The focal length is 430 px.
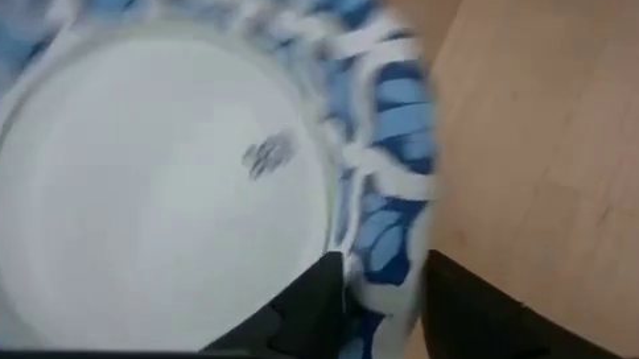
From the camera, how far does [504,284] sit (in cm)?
12.4

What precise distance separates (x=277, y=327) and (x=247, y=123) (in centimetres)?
8.2

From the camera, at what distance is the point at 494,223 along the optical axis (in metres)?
0.127

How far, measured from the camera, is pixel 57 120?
149 mm

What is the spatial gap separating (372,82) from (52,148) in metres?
0.111

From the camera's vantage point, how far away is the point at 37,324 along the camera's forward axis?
0.137 m

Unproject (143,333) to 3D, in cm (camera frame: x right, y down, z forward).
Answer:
(-5.3, 4.7, 13.1)

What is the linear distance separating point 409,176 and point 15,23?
14.5 cm

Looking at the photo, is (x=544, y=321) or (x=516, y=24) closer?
(x=544, y=321)

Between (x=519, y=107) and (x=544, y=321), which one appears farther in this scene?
(x=519, y=107)

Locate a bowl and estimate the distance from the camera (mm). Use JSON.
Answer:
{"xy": [157, 205], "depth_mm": 139}

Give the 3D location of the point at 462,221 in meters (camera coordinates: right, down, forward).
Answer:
(0.045, 0.013, 0.130)

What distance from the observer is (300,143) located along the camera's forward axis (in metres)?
0.129

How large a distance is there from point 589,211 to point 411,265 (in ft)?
0.213

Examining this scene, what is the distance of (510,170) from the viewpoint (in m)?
0.128

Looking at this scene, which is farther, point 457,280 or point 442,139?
point 442,139

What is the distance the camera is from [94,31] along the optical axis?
0.150 meters

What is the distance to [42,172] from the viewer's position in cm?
14.7
